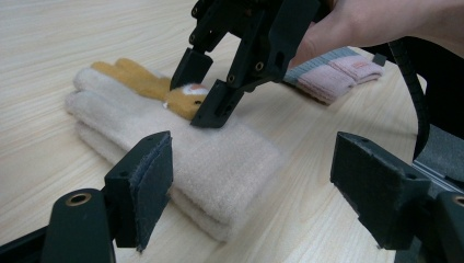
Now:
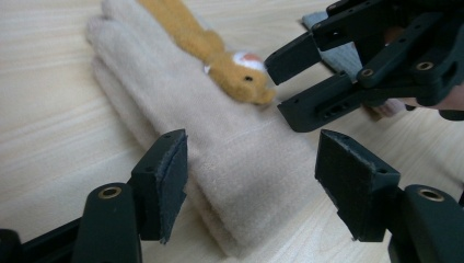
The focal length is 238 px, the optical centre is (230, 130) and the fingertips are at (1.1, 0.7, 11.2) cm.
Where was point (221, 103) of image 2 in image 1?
[182, 125]
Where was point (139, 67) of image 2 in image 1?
[112, 117]
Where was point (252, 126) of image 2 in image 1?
[211, 135]
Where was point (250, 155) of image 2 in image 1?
[213, 155]
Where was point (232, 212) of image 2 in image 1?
[208, 199]
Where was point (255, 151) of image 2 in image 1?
[217, 152]
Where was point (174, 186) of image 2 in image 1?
[154, 191]
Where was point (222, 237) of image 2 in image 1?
[210, 225]
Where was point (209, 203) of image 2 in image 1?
[190, 200]
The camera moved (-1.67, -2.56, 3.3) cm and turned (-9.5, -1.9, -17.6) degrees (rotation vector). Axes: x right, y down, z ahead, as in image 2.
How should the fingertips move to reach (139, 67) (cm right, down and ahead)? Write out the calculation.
Match in image 1: (112, 117)
Lens distortion: small
Without the rotation = (112, 117) rotated by (9.5, 1.9, 17.6) degrees = (133, 43)
Disparity in y = 43 - 67 = -24 px
Pixels from centre = 43 - 130 = -87 px
Depth = (focal length * move down - pixels from centre * move ahead) / disparity = (238 * (-2.56) - (-87) * 3.3) / (-24) = (-609.28 - (-287.1)) / (-24) = -322.18 / (-24) = 13.4 cm
Right of the camera = (x - centre x) * depth / focal length = (139 - 230) * 13.4 / 238 = -5.1 cm
Down from the camera = (y - centre y) * depth / focal length = (67 - 130) * 13.4 / 238 = -3.5 cm
From the fingertips = (right, down, depth) - fingertips = (-5.1, -3.5, 13.4) - (1.1, 0.7, 11.2) = (-6.2, -4.2, 2.2) cm
Between the fingers? no
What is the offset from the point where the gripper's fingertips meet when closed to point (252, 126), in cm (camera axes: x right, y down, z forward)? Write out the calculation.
Match in image 1: (211, 135)
Lens distortion: small
Without the rotation = (211, 135) rotated by (9.5, 1.9, 17.6) degrees = (224, 91)
Disparity in y = 91 - 126 = -35 px
Pixels from centre = 91 - 130 = -39 px
Depth = (focal length * move down - pixels from centre * move ahead) / disparity = (238 * (-2.56) - (-39) * 3.3) / (-35) = (-609.28 - (-128.7)) / (-35) = -480.58 / (-35) = 13.7 cm
Right of the camera = (x - centre x) * depth / focal length = (252 - 230) * 13.7 / 238 = 1.3 cm
Down from the camera = (y - centre y) * depth / focal length = (126 - 130) * 13.7 / 238 = -0.2 cm
From the fingertips = (right, down, depth) - fingertips = (1.3, -0.2, 13.7) - (1.1, 0.7, 11.2) = (0.2, -0.9, 2.5) cm
Between the fingers? no
